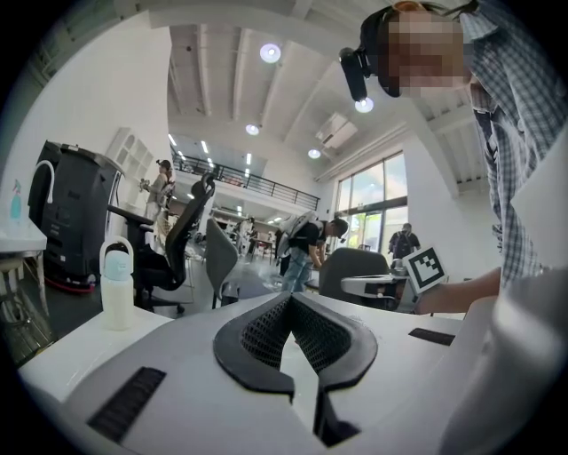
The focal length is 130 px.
In camera coordinates, point <282, 107> has a depth of 4.29 metres.
In this image, the depth of point <391, 211> is roughly 3.43 metres.
Point <274, 177> lies at roughly 6.02 metres from the camera.
